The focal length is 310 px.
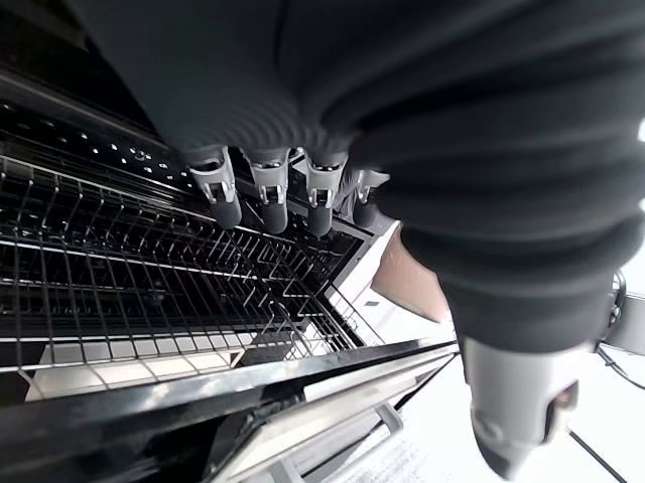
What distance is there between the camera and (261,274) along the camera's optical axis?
601 mm

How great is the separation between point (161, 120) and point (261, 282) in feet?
1.765

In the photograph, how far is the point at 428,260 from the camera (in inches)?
2.93

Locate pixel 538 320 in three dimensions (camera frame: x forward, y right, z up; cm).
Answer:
(6.9, 4.6, -1.3)

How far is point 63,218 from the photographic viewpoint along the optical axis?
1.126 ft

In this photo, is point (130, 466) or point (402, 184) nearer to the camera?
point (402, 184)

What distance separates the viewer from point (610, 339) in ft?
1.103

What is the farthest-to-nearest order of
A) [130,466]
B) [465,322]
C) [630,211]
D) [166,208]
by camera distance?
1. [166,208]
2. [130,466]
3. [465,322]
4. [630,211]

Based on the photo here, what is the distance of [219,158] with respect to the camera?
11.2cm

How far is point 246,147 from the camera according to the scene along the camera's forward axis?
3.51 inches

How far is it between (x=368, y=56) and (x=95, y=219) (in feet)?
1.366

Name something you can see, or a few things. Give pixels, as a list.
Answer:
- peach mug (413,282)

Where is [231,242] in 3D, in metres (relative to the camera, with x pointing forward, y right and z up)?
(0.516, -0.160, 0.029)

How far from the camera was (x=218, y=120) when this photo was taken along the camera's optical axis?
0.081 m

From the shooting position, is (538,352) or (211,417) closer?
(538,352)

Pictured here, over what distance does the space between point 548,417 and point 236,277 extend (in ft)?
1.700

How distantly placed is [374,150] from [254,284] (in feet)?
1.830

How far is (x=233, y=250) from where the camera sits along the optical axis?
20.83 inches
